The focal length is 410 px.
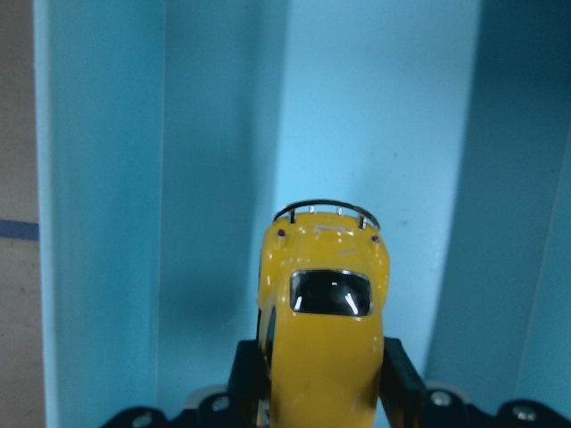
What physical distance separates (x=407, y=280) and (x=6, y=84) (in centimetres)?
23.9

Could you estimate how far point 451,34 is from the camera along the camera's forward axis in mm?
210

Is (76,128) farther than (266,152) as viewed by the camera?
No

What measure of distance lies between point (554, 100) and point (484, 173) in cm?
5.2

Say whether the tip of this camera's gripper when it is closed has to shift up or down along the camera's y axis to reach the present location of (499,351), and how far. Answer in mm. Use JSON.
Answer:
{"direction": "down", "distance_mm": 24}

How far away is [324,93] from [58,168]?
0.13 m

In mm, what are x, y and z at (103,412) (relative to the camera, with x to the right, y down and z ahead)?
(-79, 85, 173)

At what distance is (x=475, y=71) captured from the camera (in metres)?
0.21

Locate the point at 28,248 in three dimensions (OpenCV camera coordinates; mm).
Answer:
(-146, 21, 228)

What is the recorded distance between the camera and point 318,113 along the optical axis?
0.22 m

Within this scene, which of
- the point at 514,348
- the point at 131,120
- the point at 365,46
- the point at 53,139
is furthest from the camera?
the point at 514,348

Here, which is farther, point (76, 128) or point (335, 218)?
point (335, 218)

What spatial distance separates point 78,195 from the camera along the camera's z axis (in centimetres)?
13.9

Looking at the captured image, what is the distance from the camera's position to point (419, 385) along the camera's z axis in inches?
4.75

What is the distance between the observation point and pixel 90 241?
0.490 ft

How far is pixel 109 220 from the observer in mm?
163

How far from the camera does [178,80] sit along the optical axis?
209 mm

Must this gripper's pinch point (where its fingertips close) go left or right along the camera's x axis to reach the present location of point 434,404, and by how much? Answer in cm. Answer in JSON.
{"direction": "right", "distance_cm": 2.7}

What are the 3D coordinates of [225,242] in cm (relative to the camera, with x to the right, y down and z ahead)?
(-3.6, 1.7, 22.6)

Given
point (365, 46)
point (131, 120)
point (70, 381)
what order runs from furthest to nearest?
point (365, 46) > point (131, 120) > point (70, 381)

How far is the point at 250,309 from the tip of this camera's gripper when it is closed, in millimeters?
82

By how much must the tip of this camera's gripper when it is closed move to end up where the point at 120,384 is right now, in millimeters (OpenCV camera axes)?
(-89, 20, 30)

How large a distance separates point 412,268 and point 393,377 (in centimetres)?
10.9

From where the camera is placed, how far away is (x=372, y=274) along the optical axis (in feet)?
0.45

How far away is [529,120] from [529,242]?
0.223 feet

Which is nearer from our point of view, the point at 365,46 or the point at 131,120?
the point at 131,120

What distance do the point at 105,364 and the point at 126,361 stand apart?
0.073 ft
